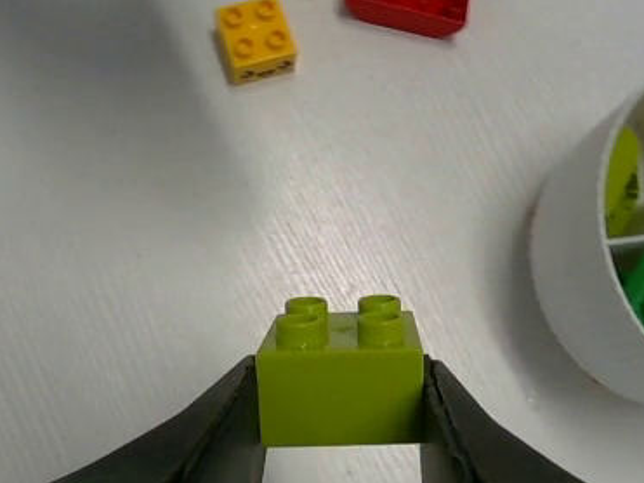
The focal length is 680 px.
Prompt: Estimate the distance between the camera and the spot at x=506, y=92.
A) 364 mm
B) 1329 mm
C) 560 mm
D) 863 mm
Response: A

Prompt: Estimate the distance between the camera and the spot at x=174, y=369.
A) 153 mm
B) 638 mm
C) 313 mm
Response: C

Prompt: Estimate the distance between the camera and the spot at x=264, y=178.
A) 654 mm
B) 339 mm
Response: B

